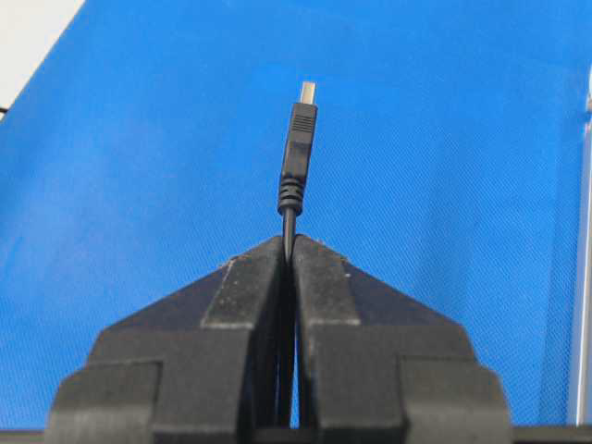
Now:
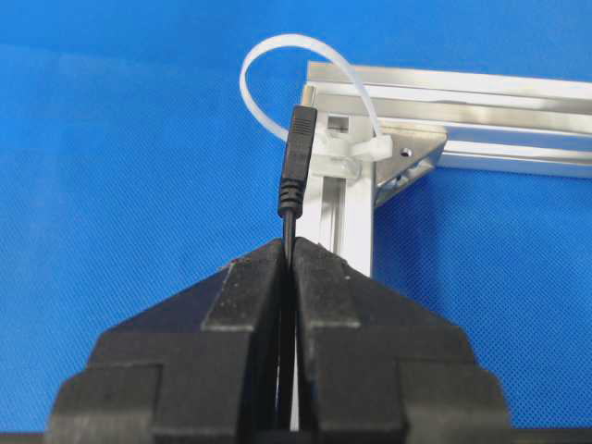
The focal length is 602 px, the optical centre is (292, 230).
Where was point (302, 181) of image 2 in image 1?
moved
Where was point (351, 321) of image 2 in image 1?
on the gripper
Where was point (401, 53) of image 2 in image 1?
out of view
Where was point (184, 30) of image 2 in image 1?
out of view
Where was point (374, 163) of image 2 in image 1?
out of view
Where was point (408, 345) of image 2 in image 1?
on the gripper
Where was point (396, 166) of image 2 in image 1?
out of view
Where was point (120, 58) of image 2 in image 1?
out of view
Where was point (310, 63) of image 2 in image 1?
out of view
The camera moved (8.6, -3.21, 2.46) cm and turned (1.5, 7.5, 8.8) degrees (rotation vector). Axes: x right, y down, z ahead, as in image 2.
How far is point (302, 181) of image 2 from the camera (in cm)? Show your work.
Same point in image 1: it moved, so can't triangulate
Estimated depth ≈ 16.2 cm
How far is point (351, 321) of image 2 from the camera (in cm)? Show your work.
Same point in image 1: it moves with the camera, so can't triangulate
Estimated depth ≈ 8.8 cm
